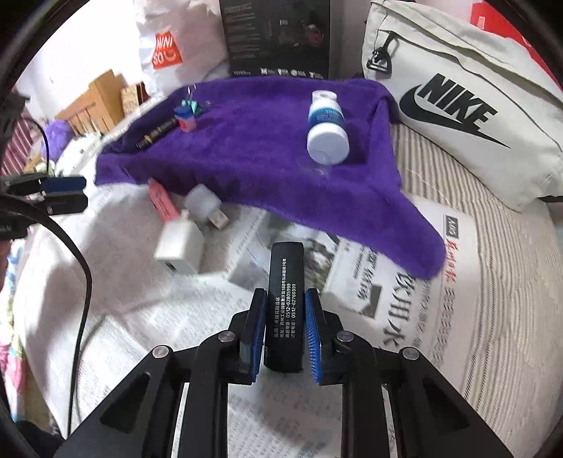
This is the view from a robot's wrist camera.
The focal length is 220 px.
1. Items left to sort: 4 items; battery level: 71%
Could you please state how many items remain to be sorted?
There are 4 items left to sort.
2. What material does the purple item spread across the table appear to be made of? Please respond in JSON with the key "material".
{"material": "fabric"}
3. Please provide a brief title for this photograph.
Gripper at a Cluttered Table
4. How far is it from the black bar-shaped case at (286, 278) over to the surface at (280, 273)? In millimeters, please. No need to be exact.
5
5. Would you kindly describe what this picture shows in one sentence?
A black gripper is positioned around a dark bar-shaped object on a newspaper-covered table, with a purple cloth, a white bottle and a white Nike bag behind it.
